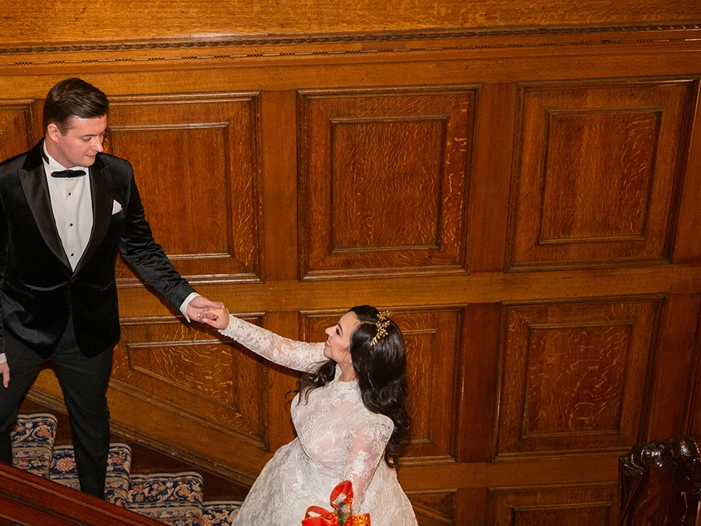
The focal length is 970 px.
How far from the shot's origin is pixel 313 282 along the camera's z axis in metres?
4.47

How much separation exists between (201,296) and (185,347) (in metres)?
0.87

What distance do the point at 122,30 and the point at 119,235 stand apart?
966mm

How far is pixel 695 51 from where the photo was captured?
14.4 ft

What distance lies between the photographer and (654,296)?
4780 millimetres

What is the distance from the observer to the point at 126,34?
3955 millimetres

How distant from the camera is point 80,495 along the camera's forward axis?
2527mm

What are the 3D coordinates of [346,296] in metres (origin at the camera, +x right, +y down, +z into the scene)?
(-0.02, 0.16, 4.53)

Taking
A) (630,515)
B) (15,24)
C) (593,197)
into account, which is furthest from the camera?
(593,197)

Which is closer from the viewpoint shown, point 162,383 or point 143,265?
point 143,265

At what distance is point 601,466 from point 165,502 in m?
2.28

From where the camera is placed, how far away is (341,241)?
176 inches

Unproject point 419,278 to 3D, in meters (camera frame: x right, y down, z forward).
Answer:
(0.32, 0.07, 4.56)

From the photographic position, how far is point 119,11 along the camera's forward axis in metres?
3.92

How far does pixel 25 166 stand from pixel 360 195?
5.38ft

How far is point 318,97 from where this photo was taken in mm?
4208

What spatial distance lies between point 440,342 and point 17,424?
200 cm

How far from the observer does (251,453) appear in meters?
4.69

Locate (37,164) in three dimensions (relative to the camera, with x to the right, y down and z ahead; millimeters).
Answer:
(-1066, -337, 3248)

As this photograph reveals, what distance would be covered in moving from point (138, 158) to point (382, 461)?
1.66 m

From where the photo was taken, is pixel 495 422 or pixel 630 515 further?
pixel 495 422

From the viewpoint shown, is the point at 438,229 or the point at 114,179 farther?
the point at 438,229

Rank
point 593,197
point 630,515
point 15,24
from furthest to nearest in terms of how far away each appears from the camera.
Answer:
point 593,197 > point 15,24 > point 630,515
